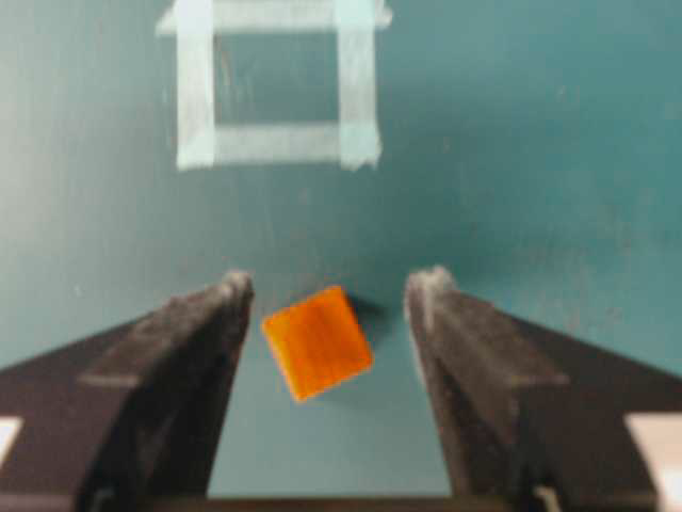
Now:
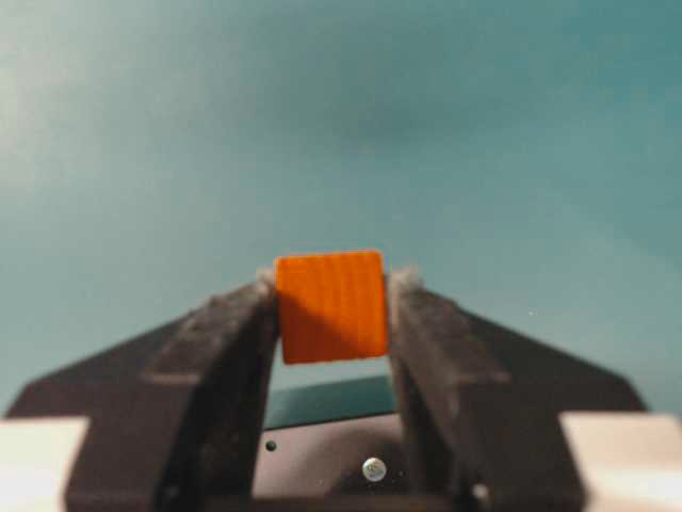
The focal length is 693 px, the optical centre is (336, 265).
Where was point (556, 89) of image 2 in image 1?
out of view
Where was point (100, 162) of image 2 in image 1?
out of view
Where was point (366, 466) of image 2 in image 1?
out of view
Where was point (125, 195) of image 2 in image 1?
out of view
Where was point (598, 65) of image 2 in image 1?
out of view
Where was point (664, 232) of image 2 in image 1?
out of view
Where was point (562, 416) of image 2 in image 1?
on the gripper
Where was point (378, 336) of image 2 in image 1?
moved
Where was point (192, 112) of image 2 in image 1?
out of view
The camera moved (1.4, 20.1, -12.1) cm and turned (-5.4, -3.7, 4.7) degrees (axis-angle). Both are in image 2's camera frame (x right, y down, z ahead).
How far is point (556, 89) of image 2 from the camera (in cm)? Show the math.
Match in image 1: out of view, so can't triangulate
Depth ~ 32.8 cm
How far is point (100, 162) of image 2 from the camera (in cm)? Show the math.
Match in image 1: out of view, so can't triangulate
Depth ~ 33.7 cm
